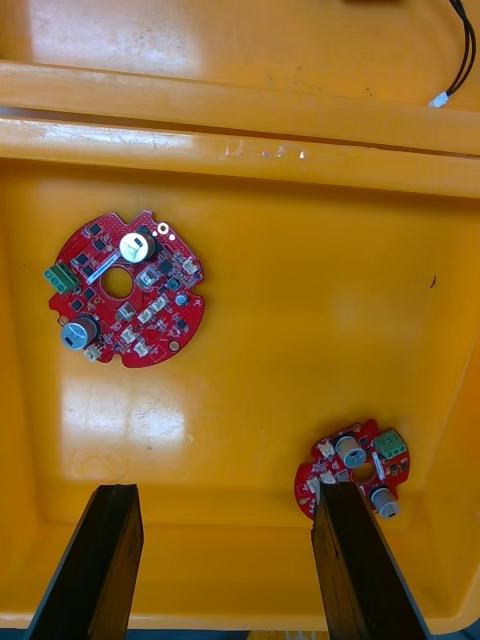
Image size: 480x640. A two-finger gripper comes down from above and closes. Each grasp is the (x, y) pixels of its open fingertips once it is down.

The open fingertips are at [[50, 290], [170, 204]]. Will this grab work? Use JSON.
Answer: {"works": true}

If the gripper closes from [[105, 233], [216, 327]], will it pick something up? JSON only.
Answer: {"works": true}

